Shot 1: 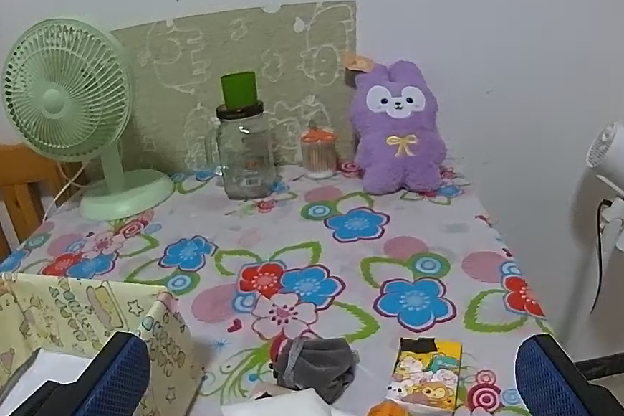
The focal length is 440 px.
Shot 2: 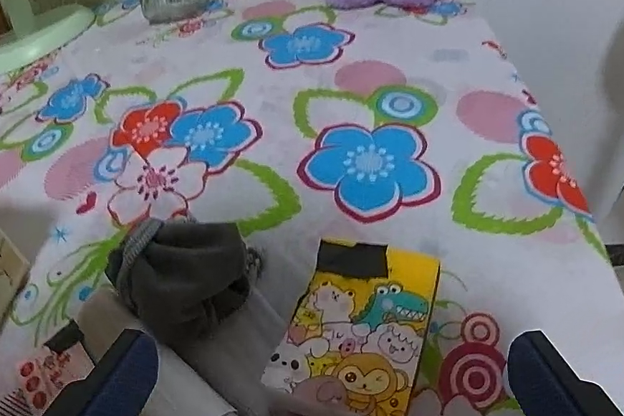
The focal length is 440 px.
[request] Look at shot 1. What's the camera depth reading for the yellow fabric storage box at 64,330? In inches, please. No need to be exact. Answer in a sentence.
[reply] The camera sees the yellow fabric storage box at 64,330 at a depth of 13 in.
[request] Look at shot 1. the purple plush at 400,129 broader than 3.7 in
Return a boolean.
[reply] true
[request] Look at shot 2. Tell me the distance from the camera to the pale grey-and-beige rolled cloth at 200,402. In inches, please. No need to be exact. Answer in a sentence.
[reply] The distance from the camera to the pale grey-and-beige rolled cloth at 200,402 comes out to 6 in.
